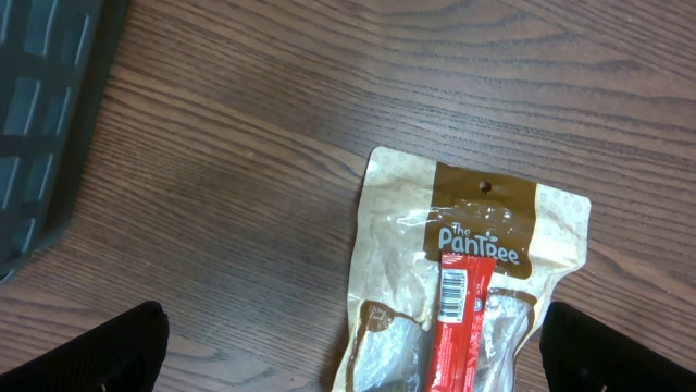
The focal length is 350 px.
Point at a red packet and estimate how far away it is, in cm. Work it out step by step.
Pixel: (464, 270)
Endpoints: (437, 322), (480, 327)
Size in pixels = √((480 − 437)² + (327 − 322)²) = 43 px
True size ≈ 2.7 cm
Distance from the camera = focal length × true size ÷ size in pixels = 350 × 2.7 ÷ 43 = 22.0 cm
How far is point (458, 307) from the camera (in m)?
0.213
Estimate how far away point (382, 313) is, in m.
0.233
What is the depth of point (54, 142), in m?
0.182
